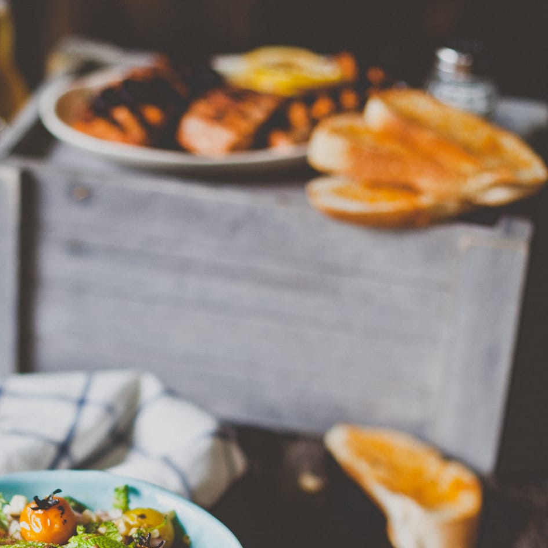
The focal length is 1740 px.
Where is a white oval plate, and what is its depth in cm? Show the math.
Position in the image: (147, 158)
Endpoints: (39, 104), (303, 163)
Size in the image = √((303 − 39)² + (163 − 104)²) = 271 px
Physical size ≈ 18.6 cm
Distance from the camera = focal length × physical size / size in the image = 1740 × 18.6 / 271 = 119.4 cm
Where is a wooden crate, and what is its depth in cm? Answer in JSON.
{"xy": [240, 294], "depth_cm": 119.7}
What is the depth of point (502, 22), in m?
1.404
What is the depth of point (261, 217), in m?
1.169
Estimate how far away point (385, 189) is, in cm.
115.3
